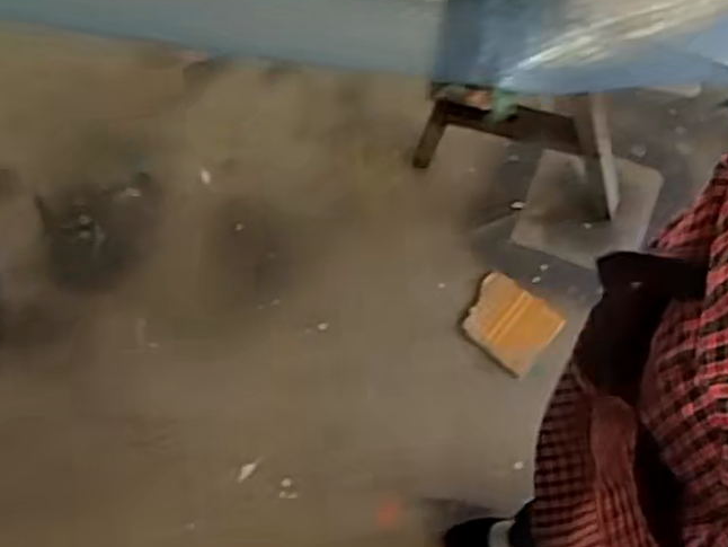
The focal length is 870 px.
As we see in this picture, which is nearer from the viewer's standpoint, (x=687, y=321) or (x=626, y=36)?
(x=687, y=321)

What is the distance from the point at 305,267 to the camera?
157.1 centimetres

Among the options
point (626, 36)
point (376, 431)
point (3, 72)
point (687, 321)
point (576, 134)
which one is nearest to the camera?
point (687, 321)

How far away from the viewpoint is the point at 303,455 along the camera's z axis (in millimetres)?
1465

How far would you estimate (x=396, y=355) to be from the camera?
1.516 m

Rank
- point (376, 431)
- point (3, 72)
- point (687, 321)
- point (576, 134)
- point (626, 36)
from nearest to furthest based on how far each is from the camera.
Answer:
point (687, 321) → point (626, 36) → point (576, 134) → point (376, 431) → point (3, 72)

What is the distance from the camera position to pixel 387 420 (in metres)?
1.477

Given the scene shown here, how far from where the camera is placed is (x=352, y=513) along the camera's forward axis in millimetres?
1415

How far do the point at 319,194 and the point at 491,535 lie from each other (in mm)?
675

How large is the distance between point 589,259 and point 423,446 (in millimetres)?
447

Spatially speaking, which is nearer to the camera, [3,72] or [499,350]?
[499,350]

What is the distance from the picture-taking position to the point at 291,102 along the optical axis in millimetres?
1689

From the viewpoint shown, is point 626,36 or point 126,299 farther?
point 126,299

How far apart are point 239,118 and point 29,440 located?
67.5cm

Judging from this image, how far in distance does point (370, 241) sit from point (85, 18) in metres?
0.768

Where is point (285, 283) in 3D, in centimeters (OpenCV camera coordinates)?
(-13.4, 1.9, 155.9)

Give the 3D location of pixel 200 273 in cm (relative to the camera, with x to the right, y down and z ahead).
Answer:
(-27.8, 0.2, 155.3)

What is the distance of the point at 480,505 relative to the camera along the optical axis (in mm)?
1390

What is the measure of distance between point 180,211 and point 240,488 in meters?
0.493

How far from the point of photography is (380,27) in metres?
0.861

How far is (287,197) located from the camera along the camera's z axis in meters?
1.607

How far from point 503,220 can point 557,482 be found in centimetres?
80.1

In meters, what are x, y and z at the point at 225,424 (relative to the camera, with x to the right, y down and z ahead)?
(-0.227, 0.254, 1.486)
